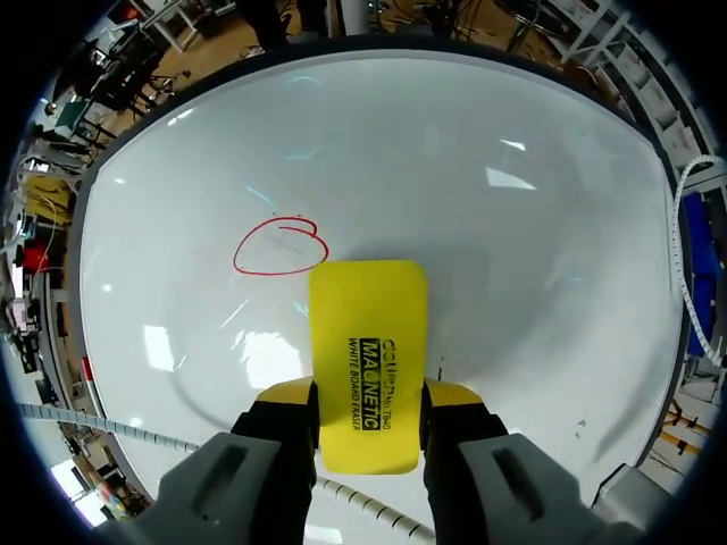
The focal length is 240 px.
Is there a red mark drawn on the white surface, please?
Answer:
Yes, there is a red loop drawn on it.
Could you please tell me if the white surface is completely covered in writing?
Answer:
No, most of it is blank.
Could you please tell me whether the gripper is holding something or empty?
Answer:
Holding something
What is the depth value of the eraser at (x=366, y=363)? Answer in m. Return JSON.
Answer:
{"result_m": 0.089}
